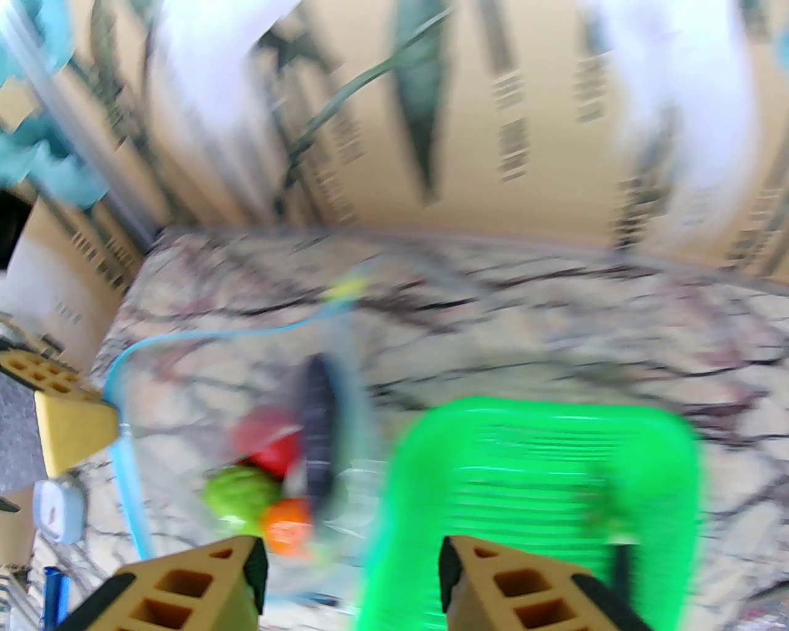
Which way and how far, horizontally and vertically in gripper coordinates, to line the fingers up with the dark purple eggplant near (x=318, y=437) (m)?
Move the gripper 0.028m left and 0.118m down.
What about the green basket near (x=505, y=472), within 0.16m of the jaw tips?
no
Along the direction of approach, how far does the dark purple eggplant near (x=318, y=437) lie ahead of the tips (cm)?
The dark purple eggplant near (x=318, y=437) is 15.6cm ahead.
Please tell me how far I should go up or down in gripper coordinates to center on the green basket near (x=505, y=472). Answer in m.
It's 0.203m down.
